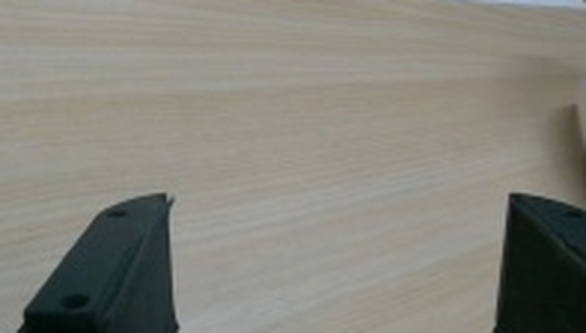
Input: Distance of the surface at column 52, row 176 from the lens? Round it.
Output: 0.17 meters
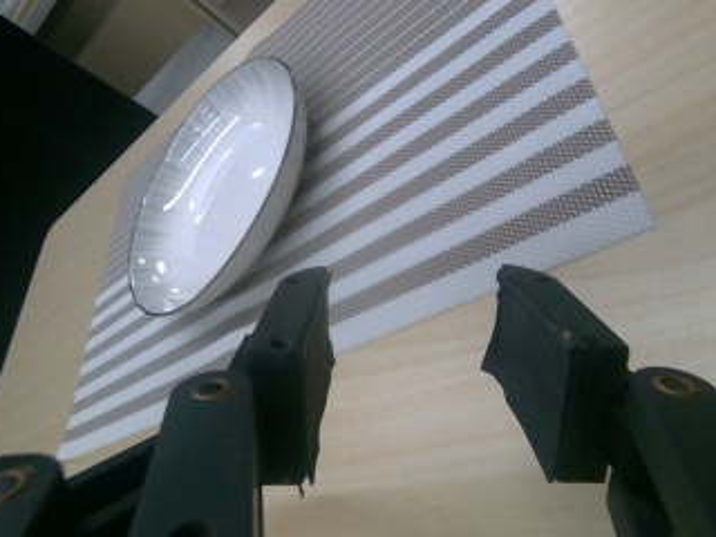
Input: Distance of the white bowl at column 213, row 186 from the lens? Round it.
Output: 0.37 meters
